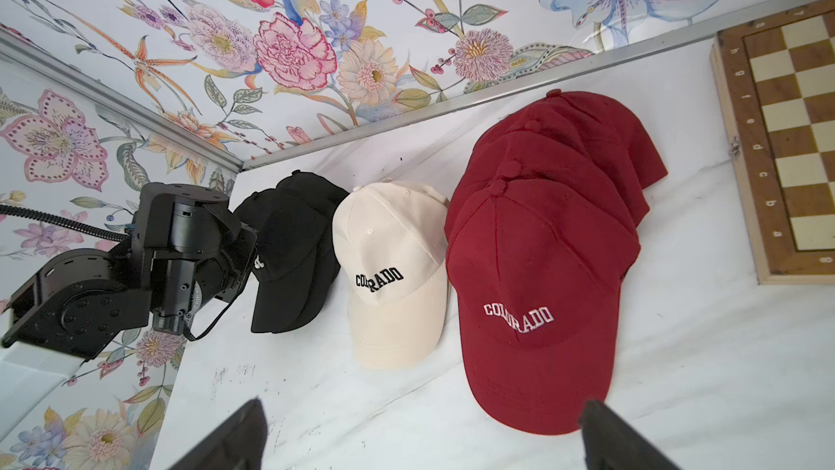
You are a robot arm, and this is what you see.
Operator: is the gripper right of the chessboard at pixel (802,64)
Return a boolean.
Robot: False
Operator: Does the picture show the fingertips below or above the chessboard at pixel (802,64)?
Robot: Below.
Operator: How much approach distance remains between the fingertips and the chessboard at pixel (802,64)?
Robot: About 26.0 centimetres.
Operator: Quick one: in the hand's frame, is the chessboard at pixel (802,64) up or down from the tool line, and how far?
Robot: Up by 8.8 centimetres.
